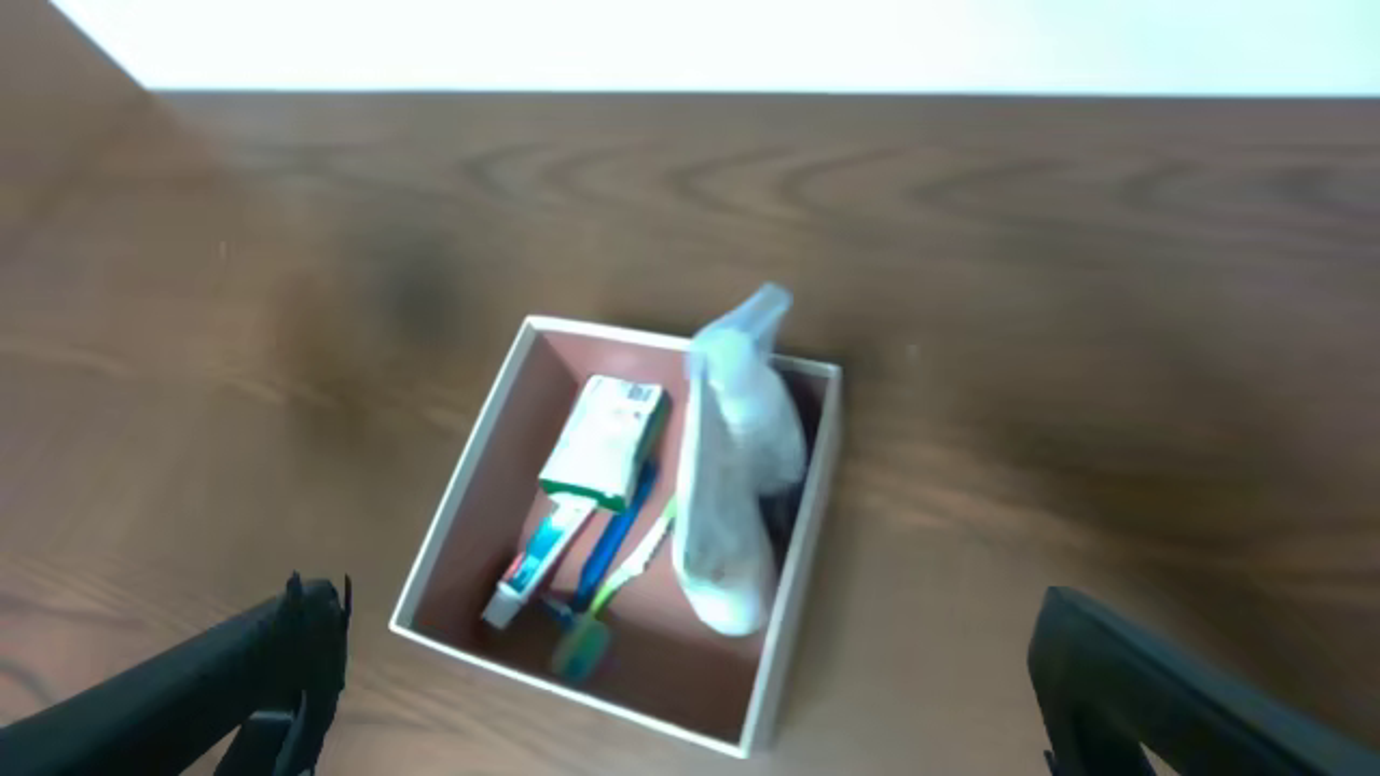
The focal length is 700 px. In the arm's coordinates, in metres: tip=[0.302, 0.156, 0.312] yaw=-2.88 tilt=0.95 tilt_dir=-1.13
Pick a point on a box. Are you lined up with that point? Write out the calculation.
Box: at (650, 688)
Where the gripper would land if lowered vertically: (833, 736)
Offset right in the image ≈ -0.099 m
Offset up in the image ≈ 0.023 m
Image right, in the arm's axes = (cos(yaw), sin(yaw)) = (cos(-2.88), sin(-2.88)) = (-0.966, -0.259)
Image up, in the arm's axes = (-sin(yaw), cos(yaw)) = (0.259, -0.966)
Move = offset right × image right + offset up × image up = -0.099 × (-0.966, -0.259) + 0.023 × (0.259, -0.966) = (0.102, 0.003) m
Target = tip + move = (0.302, 0.156) + (0.102, 0.003) = (0.404, 0.159) m
Distance to move = √(0.102² + 0.003²) = 0.102 m
Lined up (within 0.02 m)? 0.102 ≥ 0.02, so no
